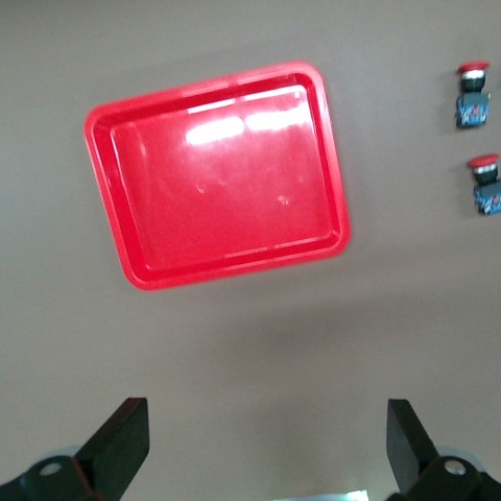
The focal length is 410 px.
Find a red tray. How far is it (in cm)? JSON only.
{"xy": [218, 171], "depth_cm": 57.8}
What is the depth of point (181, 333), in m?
0.633
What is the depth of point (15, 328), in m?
0.641
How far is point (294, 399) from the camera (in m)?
0.650
